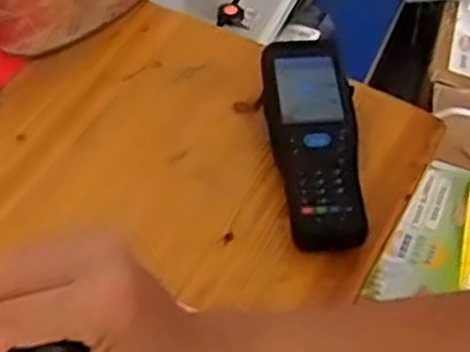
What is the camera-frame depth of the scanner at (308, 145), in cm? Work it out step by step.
Edge pixels: (297, 40), (329, 252)
Physical size parallel to the image plane ≈ 15.7 cm
Apparent size = sqrt((329 - 297)^2 + (252 - 40)^2) = 214 px
Focal length ≈ 790 px
Distance from the camera = focal length * physical size / apparent size = 790 * 15.7 / 214 = 58.0 cm
